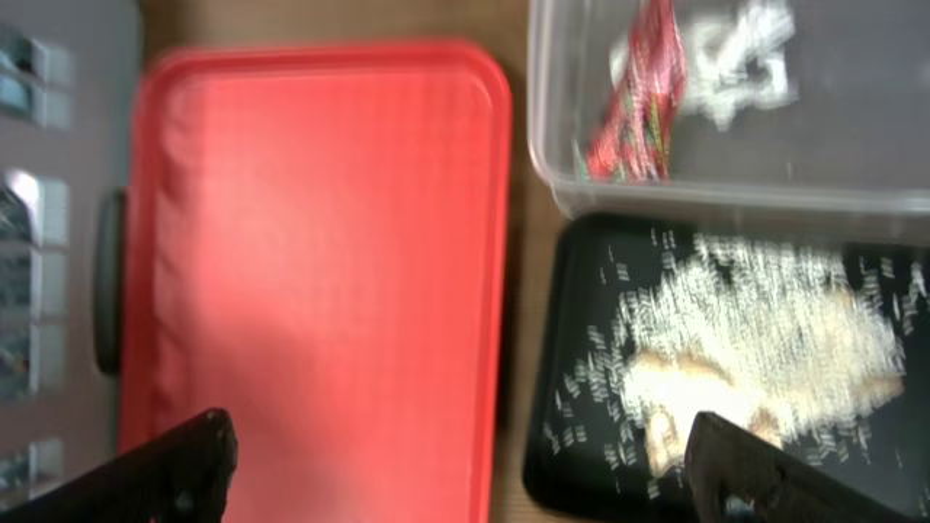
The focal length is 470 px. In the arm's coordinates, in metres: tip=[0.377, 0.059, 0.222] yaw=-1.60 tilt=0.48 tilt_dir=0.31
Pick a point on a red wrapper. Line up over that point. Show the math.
Red wrapper: pixel (638, 100)
Where the gripper would land: (521, 320)
Gap right in the image ≈ 0.070 m
Gap up in the image ≈ 0.131 m
Image right, in the arm's axes = (cos(yaw), sin(yaw)) = (cos(-1.60), sin(-1.60)) = (-0.029, -1.000)
Image up, in the arm's axes = (-sin(yaw), cos(yaw)) = (1.000, -0.029)
Move = gap right · image right + gap up · image up = 0.070 · (-0.029, -1.000) + 0.131 · (1.000, -0.029) = (0.129, -0.074) m
New position = tip + move = (0.377, 0.059) + (0.129, -0.074) = (0.506, -0.015) m
Length of the move = √(0.129² + (-0.074)²) = 0.149 m
Lined up before moving (within 0.02 m)? 0.149 ≥ 0.02, so no
